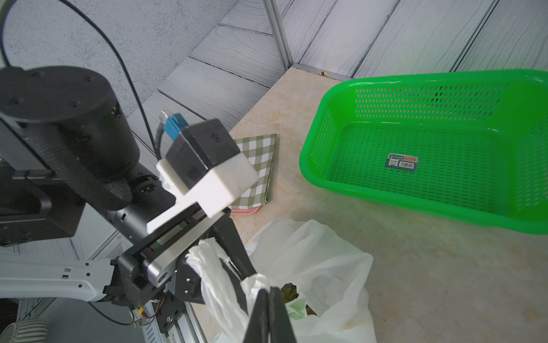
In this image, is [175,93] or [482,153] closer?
[482,153]

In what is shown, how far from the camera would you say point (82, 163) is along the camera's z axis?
12.9 cm

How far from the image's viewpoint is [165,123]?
118mm

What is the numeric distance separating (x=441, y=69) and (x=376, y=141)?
18.2cm

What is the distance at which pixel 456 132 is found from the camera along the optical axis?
1.269 ft

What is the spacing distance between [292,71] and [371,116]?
1.154 ft

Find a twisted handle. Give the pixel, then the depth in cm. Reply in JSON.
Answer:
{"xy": [205, 261], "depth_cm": 13.5}

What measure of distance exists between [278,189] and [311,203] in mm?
94

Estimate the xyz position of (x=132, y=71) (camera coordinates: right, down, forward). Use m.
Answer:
(-0.352, -0.263, 0.488)

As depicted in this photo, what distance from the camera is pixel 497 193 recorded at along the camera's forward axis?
32.4 cm

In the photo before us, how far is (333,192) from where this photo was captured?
1.426 ft

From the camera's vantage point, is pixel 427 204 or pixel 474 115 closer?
pixel 427 204

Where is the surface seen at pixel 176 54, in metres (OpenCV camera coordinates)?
(-0.261, -0.330, 0.530)

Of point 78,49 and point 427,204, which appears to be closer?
point 427,204

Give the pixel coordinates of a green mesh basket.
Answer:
(415, 166)

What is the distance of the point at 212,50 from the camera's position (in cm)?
58.1

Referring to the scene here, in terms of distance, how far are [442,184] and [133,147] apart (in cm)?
47.6

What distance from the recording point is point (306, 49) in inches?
24.94

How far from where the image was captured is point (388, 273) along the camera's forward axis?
0.332 m
